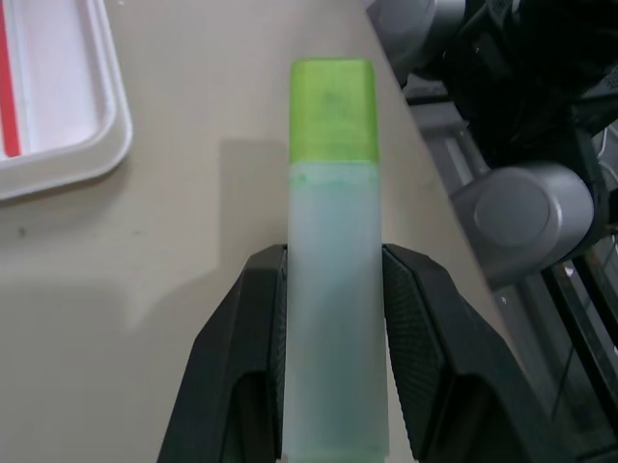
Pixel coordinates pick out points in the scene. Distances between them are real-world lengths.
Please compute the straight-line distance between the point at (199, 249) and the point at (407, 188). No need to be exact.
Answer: I'd say 75 mm.
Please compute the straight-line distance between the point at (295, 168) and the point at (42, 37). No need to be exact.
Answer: I'd say 125 mm.
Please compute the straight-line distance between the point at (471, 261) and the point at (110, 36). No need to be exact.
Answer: I'd say 158 mm.
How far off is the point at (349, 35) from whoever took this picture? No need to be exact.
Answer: The depth is 178 mm.
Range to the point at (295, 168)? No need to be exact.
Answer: About 103 mm.
